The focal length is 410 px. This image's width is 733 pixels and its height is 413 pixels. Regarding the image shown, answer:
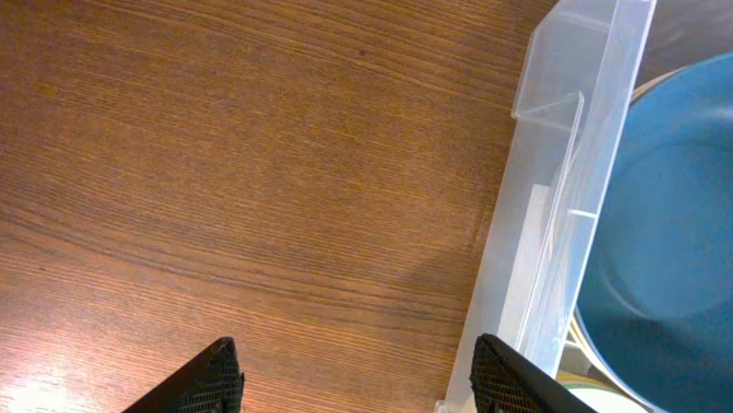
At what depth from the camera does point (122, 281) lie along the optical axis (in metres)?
0.276

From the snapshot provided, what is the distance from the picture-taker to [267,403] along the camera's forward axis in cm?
28.5

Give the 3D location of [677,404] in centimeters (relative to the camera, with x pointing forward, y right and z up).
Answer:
(22.6, 17.2, -11.0)

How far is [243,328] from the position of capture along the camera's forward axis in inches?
11.10

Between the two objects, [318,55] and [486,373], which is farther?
[318,55]

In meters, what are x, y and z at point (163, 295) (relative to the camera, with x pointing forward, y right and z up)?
(0.278, -0.139, -0.061)

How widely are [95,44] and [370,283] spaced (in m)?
0.244

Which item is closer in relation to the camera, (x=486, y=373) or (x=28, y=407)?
(x=486, y=373)

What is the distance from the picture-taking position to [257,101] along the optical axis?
0.908 ft

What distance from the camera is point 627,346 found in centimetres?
25.3

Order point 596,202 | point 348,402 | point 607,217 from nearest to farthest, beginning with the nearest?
point 596,202 < point 607,217 < point 348,402

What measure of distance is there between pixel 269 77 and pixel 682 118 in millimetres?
260

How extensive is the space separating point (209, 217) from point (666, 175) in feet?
0.986

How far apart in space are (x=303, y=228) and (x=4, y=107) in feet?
0.702

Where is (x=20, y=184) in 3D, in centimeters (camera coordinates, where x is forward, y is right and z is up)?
(27.0, -23.2, 1.5)

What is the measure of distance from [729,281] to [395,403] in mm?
235

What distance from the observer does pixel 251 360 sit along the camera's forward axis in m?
0.283

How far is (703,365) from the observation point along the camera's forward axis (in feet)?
0.832

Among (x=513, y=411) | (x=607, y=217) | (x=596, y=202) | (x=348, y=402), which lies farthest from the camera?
(x=348, y=402)

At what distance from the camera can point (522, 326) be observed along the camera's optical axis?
15.9 cm

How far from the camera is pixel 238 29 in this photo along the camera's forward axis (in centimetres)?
27.4

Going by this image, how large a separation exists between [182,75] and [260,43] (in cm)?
5.6

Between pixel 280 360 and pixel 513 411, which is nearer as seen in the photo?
pixel 513 411
